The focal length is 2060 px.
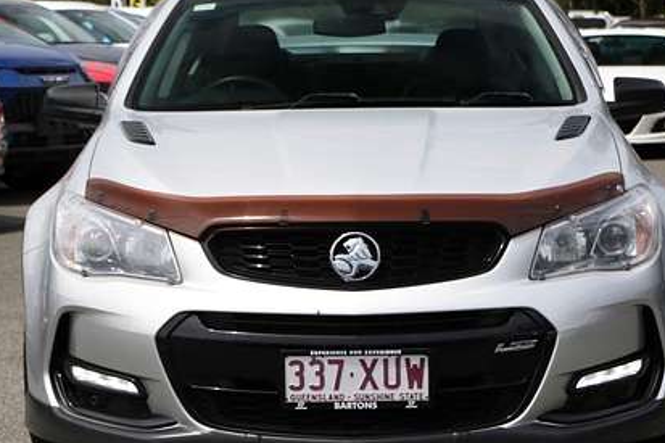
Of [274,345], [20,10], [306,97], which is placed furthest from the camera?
[20,10]

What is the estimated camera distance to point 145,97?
6.76 m

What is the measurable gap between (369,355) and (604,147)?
116 cm

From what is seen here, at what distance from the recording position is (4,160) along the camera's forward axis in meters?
14.5

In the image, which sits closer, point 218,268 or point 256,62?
point 218,268

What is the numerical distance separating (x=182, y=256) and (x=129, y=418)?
484 mm

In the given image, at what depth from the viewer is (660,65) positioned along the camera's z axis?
2281 centimetres

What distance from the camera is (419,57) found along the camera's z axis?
7133mm

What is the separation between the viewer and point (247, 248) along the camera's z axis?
548cm

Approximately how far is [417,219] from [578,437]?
29.0 inches

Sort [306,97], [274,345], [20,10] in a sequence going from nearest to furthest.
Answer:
[274,345]
[306,97]
[20,10]

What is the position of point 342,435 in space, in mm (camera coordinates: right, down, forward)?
(26, 567, 5467)

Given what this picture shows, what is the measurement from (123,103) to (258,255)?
1411 mm

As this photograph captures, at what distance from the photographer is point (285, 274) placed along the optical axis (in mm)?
5434

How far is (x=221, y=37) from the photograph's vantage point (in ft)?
23.2

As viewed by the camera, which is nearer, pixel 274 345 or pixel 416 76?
pixel 274 345

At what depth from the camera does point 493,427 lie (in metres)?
5.48

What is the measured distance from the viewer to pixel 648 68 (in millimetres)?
22484

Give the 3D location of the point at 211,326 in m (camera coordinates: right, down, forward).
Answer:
(-0.32, 0.27, 5.41)

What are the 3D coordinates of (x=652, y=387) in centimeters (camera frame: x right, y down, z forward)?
(89, 46, 570)

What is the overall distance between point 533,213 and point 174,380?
1054 mm

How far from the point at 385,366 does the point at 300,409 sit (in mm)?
267

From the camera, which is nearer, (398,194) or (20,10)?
(398,194)
